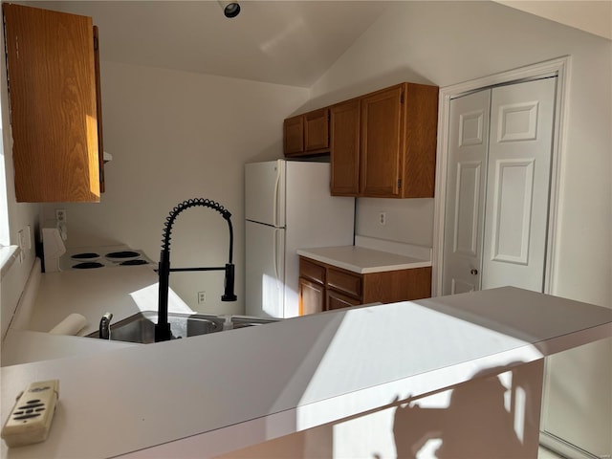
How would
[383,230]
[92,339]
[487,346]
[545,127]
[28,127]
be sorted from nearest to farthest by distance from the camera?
[487,346]
[92,339]
[28,127]
[545,127]
[383,230]

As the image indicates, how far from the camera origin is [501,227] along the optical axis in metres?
2.43

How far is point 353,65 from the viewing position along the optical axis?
12.0 feet

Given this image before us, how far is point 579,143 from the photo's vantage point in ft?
6.70

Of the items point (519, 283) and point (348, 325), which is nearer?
point (348, 325)

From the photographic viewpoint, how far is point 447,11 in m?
2.73

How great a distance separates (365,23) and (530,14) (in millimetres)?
1455

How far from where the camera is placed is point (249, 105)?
4055 mm

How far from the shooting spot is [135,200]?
3.63 m

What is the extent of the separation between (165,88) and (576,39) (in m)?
3.14

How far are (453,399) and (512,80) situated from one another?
2.04m

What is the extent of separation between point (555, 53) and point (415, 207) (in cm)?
133

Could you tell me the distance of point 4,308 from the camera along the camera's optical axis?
118cm

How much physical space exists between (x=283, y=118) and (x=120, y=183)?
174 centimetres

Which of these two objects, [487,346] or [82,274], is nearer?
[487,346]

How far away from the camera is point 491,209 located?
97.7 inches

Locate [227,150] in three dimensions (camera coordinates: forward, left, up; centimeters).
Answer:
(399, 78, 78)

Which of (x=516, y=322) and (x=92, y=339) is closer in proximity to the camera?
(x=516, y=322)

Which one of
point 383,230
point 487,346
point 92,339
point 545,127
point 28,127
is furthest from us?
point 383,230

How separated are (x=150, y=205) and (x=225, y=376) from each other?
3.33m

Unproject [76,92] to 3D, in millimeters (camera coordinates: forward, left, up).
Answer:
(1508, 863, 515)

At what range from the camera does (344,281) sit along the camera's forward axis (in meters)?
2.94

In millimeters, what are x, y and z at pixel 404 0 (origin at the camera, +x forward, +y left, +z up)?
(3047, -743, 1736)
